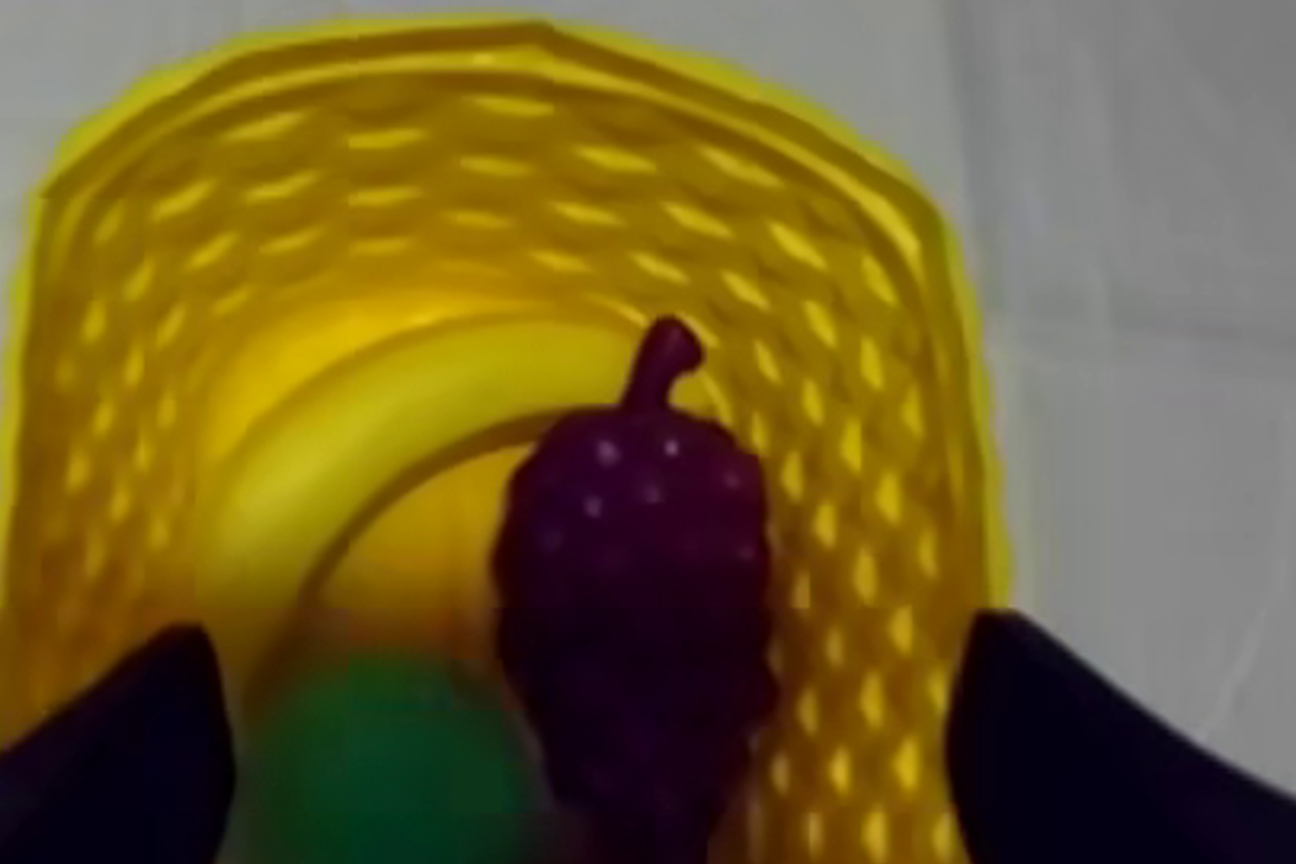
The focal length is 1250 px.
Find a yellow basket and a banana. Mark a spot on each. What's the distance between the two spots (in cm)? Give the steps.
Yellow basket: pixel (369, 180), depth ≈ 26.5 cm
Banana: pixel (465, 379), depth ≈ 27.4 cm
Gap across the image ≈ 4.8 cm
Depth gap = 27.4 − 26.5 = 0.9 cm
Straight-line distance = √(gap across the image² + depth gap²) = √(4.8² + 0.9²) = 4.9 cm
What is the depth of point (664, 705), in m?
0.25
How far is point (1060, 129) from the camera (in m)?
0.39
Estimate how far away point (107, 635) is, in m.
0.21
